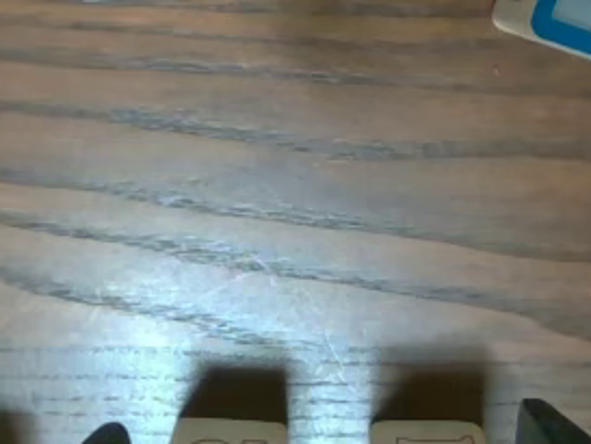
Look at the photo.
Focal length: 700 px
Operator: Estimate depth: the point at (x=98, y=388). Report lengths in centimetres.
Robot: 18.7 centimetres
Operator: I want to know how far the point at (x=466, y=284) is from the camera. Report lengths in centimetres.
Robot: 17.5 centimetres
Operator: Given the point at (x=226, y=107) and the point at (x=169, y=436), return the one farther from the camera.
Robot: the point at (x=169, y=436)
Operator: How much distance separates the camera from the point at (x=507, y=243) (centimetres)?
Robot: 17.1 centimetres
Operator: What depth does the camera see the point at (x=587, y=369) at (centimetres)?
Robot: 18.1 centimetres
